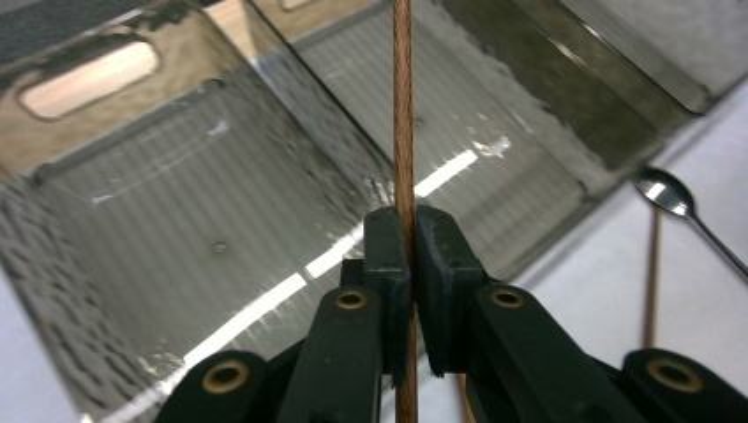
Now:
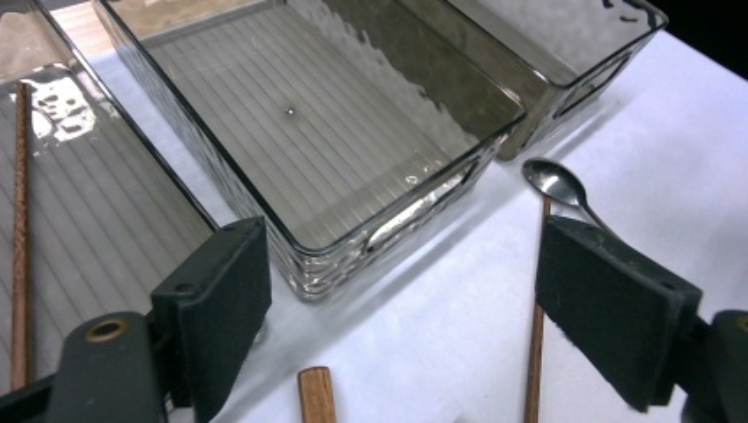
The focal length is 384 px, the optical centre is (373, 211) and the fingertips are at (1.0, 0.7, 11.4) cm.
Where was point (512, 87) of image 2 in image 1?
[643, 108]
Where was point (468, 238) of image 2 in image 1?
[585, 247]
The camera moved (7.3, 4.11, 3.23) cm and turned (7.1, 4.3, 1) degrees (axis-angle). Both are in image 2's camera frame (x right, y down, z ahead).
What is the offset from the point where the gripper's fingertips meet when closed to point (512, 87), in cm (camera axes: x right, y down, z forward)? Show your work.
In image 1: (643, 108)
Lens distortion: small
With the camera's turn undone = (643, 108) rotated by (-7.1, -4.3, -1) degrees = (595, 157)
Shift in x = 595 − 512 = 83 px
Pixels from centre = 595 − 373 = 222 px
Depth = (focal length × move right − pixels from centre × move ahead) / shift = (384 × 7.3 − 222 × 3.23) / 83 = (2803.2 − 717.06) / 83 = 2086.14 / 83 = 25.1 cm
Right of the camera = (x − centre x) × depth / focal length = (512 − 373) × 25.1 / 384 = 9.1 cm
Down from the camera = (y − centre y) × depth / focal length = (87 − 211) × 25.1 / 384 = -8.1 cm
From the fingertips = (right, down, depth) − fingertips = (9.1, -8.1, 25.1) − (1.0, 0.7, 11.4) = (8.1, -8.8, 13.7) cm
Between the fingers? no
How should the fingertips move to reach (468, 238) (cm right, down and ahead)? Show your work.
In image 1: (585, 247)
Lens distortion: small
With the camera's turn undone = (585, 247) rotated by (-7.1, -4.3, -1) degrees = (553, 290)
Shift in x = 553 − 468 = 85 px
Pixels from centre = 553 − 373 = 180 px
Depth = (focal length × move right − pixels from centre × move ahead) / shift = (384 × 7.3 − 180 × 3.23) / 85 = (2803.2 − 581.4) / 85 = 2221.8 / 85 = 26.1 cm
Right of the camera = (x − centre x) × depth / focal length = (468 − 373) × 26.1 / 384 = 6.5 cm
Down from the camera = (y − centre y) × depth / focal length = (238 − 211) × 26.1 / 384 = 1.8 cm
From the fingertips = (right, down, depth) − fingertips = (6.5, 1.8, 26.1) − (1.0, 0.7, 11.4) = (5.5, 1.1, 14.7) cm
Between the fingers? no
